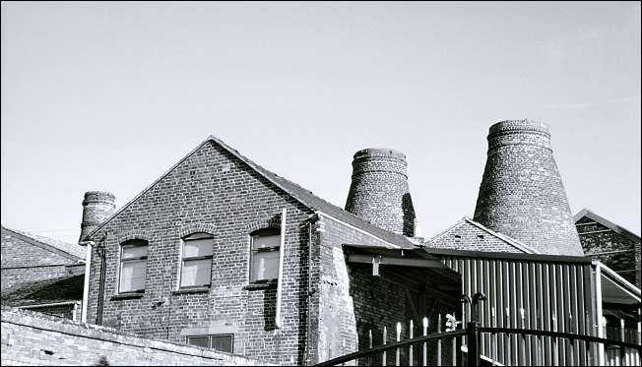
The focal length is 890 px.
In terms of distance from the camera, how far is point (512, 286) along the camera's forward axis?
17.7 meters

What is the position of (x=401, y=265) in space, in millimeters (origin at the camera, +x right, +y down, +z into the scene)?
(1758, 1790, 19500)

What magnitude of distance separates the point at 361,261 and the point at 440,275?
103 inches

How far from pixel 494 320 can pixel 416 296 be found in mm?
5020

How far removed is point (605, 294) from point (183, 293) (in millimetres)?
9802

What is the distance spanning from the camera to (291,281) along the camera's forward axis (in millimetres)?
19906

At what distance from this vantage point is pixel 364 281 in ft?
69.1

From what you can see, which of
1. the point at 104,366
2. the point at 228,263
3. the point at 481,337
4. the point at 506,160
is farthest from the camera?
the point at 506,160

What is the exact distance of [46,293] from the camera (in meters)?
25.5

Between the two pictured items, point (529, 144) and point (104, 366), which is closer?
point (104, 366)

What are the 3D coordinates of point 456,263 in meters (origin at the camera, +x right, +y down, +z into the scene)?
(2.79, 1.64, 18.33)

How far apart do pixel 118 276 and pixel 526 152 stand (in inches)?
627

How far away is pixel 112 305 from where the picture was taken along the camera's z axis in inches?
872

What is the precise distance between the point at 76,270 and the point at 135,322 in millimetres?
7913

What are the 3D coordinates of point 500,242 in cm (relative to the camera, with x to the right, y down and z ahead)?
(552, 181, 2733)

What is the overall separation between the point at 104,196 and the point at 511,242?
23895mm

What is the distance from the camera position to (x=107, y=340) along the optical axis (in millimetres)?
13641

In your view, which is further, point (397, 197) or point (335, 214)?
point (397, 197)

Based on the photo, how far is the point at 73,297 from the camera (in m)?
24.1

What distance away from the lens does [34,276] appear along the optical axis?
2934 centimetres

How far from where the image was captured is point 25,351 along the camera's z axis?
12.3m

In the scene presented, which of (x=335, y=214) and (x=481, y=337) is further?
(x=335, y=214)

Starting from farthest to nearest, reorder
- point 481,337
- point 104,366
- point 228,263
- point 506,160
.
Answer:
point 506,160 → point 228,263 → point 481,337 → point 104,366
